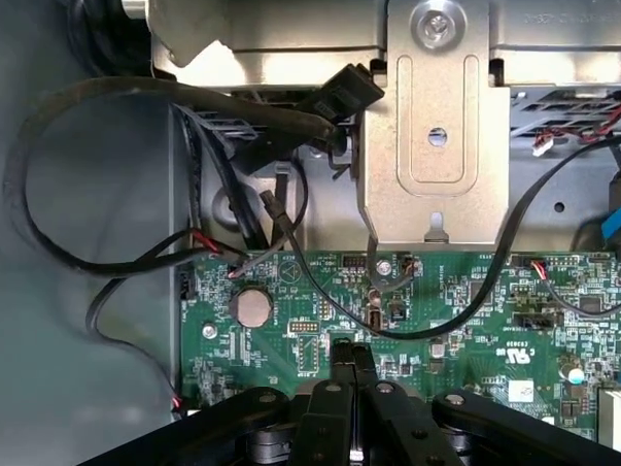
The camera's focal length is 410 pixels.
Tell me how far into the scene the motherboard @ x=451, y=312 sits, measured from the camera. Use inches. 8.5 in
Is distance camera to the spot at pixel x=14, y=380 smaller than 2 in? No
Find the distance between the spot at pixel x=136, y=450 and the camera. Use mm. 79 mm
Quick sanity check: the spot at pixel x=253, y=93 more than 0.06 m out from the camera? Yes
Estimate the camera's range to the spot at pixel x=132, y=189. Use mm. 177 mm
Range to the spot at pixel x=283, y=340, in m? 0.221 m
